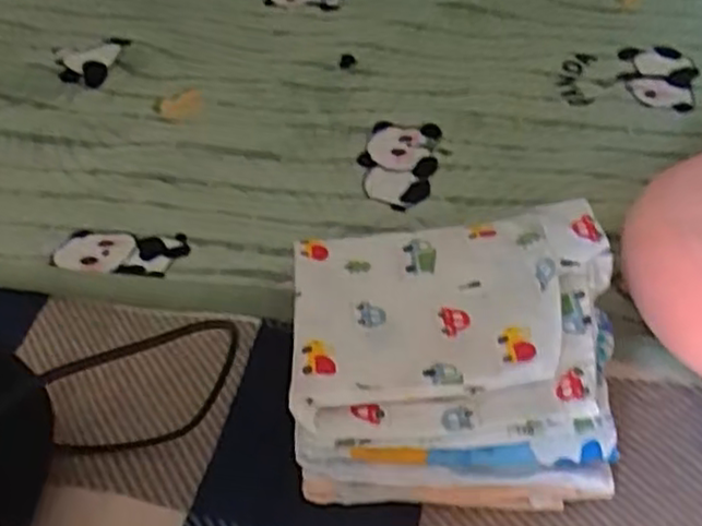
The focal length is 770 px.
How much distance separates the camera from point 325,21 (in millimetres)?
1014

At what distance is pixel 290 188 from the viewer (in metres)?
0.745

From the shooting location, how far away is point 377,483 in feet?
1.581

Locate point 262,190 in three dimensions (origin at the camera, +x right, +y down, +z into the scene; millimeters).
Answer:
(-86, -71, 744)

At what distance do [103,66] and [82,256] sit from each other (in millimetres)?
316

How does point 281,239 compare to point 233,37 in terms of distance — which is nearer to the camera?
point 281,239

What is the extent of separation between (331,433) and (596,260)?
0.717 feet

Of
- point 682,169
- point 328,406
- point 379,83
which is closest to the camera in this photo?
point 328,406

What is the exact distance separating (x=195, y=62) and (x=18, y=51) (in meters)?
0.227

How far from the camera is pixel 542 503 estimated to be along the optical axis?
48.8 cm

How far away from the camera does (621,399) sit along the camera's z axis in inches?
21.47

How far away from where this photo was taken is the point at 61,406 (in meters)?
0.538

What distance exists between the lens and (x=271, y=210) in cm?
72.0

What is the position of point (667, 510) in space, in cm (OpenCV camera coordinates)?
(19.7, 15.4, 49.1)

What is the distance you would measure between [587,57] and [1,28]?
0.751m

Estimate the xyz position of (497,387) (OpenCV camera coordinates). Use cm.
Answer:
(8.7, 7.4, 46.5)

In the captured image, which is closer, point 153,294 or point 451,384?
point 451,384

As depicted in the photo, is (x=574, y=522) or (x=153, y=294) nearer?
(x=574, y=522)

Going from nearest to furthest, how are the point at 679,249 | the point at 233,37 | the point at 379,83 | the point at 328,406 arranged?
the point at 328,406 → the point at 679,249 → the point at 379,83 → the point at 233,37

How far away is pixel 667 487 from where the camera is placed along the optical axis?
0.499 metres

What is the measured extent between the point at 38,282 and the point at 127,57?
14.74 inches

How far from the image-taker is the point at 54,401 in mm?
534

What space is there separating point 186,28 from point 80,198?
1.169ft
